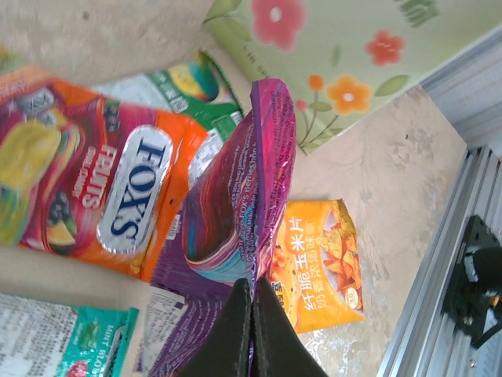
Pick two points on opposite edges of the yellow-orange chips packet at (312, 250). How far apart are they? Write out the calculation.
True size ≈ 12.5 cm
Endpoints: (309, 201), (319, 328)
Size in pixels = √((319 − 309)² + (328 − 201)²) = 127 px
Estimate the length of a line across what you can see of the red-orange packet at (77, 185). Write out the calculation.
True size ≈ 12.1 cm
Endpoints: (55, 253), (106, 98)
Size in pixels = √((106 − 55)² + (253 − 98)²) = 163 px
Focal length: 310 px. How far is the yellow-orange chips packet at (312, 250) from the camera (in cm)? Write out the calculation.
Distance = focal length × true size / size in pixels = 310 × 12.5 / 127 = 30.5 cm
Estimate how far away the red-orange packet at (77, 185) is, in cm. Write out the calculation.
Distance = focal length × true size / size in pixels = 310 × 12.1 / 163 = 23.0 cm
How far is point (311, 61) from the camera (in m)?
0.290
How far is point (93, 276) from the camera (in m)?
0.231
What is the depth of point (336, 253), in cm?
31.8
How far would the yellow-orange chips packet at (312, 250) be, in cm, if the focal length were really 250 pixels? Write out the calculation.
Distance = focal length × true size / size in pixels = 250 × 12.5 / 127 = 24.6 cm
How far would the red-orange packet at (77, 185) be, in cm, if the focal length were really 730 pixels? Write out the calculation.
Distance = focal length × true size / size in pixels = 730 × 12.1 / 163 = 54.2 cm
